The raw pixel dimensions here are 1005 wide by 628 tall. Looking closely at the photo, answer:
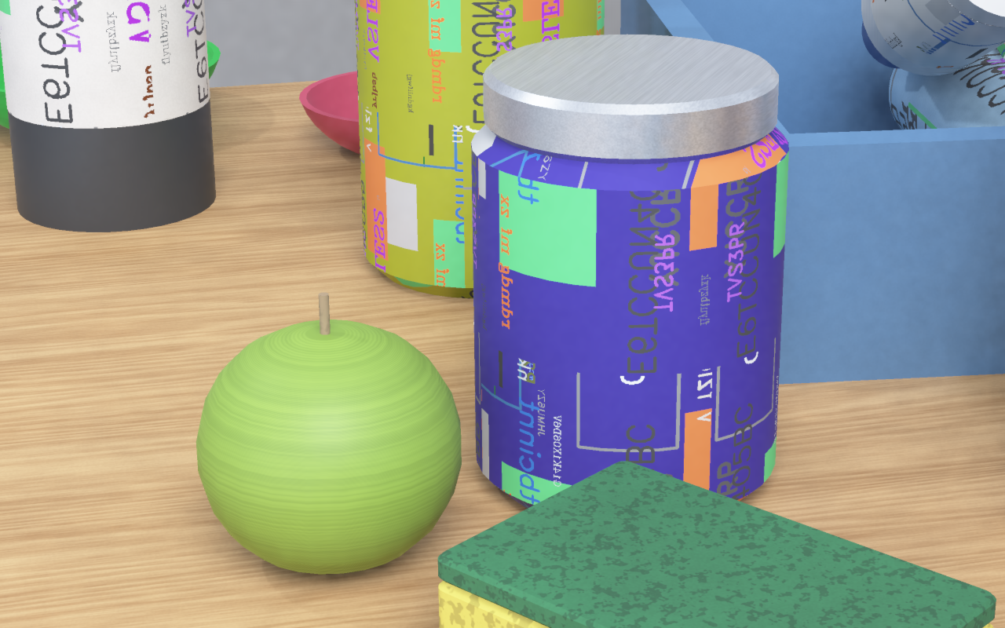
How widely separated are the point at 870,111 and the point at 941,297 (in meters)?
0.25

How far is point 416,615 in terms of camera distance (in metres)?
0.49

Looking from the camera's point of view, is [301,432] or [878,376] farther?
[878,376]

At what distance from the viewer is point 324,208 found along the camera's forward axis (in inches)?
30.84

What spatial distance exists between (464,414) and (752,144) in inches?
5.48

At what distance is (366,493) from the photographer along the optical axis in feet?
1.58

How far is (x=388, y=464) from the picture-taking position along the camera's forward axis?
1.581 feet

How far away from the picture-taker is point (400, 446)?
0.48 meters

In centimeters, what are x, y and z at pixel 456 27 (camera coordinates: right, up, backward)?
(-1.5, 9.1, -65.2)

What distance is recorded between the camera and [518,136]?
50.5 cm

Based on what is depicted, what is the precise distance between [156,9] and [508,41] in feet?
0.51

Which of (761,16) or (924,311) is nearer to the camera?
(924,311)

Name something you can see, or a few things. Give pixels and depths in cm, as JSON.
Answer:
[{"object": "jar", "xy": [628, 263], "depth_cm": 49.9}]

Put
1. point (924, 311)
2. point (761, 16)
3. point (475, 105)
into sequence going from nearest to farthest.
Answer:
point (924, 311)
point (475, 105)
point (761, 16)

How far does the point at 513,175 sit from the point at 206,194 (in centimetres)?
30.1

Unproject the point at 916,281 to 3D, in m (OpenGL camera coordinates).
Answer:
(0.124, 0.010, -0.613)

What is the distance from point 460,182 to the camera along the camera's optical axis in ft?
2.20

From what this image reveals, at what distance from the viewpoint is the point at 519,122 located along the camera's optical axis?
50.3 cm
